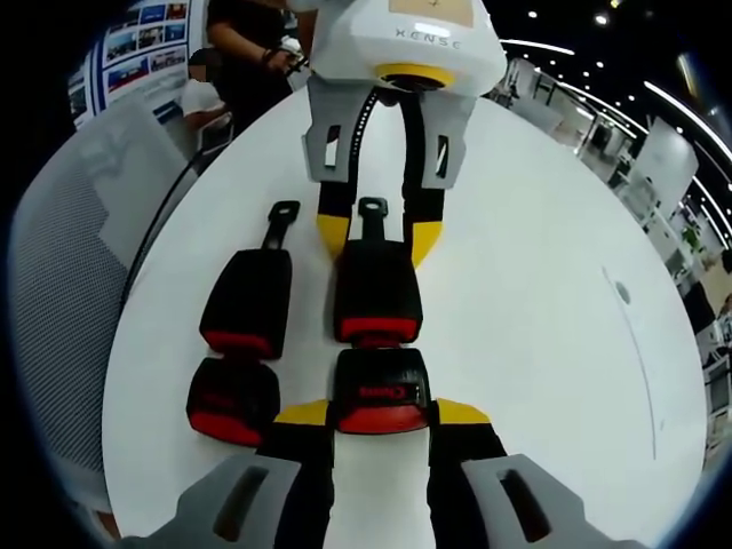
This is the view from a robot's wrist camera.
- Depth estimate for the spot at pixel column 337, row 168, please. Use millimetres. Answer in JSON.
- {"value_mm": 129}
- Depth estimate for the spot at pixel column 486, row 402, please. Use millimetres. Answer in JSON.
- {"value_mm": 137}
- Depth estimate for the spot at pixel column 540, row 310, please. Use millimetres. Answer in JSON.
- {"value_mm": 184}
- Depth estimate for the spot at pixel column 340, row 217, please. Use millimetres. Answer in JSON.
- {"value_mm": 152}
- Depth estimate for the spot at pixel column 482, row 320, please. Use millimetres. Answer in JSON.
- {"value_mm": 174}
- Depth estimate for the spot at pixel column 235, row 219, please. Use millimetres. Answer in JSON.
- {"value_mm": 216}
